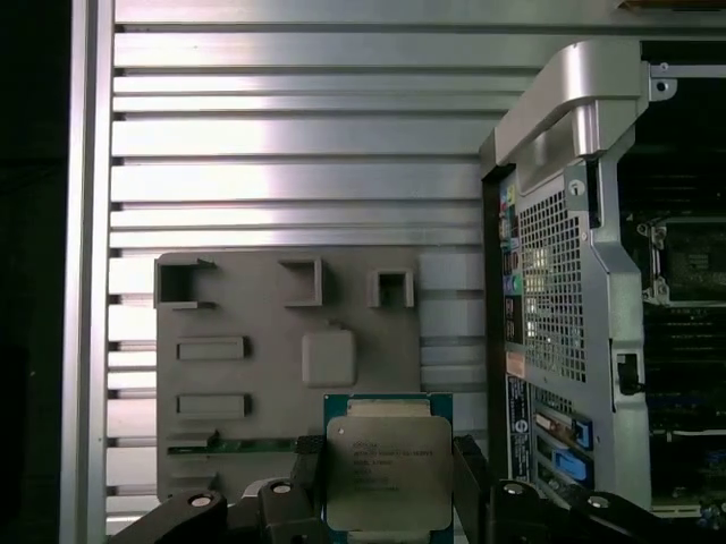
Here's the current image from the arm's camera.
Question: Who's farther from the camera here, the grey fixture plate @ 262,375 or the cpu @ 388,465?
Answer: Looks like the grey fixture plate.

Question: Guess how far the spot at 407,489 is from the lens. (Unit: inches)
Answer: That's 5.9 inches.

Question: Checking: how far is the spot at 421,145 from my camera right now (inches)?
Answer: That's 15.5 inches.

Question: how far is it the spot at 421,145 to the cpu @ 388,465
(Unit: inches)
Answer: approx 12.0 inches

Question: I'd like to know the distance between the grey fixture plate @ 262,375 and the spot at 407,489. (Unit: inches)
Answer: Around 9.6 inches.

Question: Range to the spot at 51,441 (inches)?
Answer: About 46.4 inches.

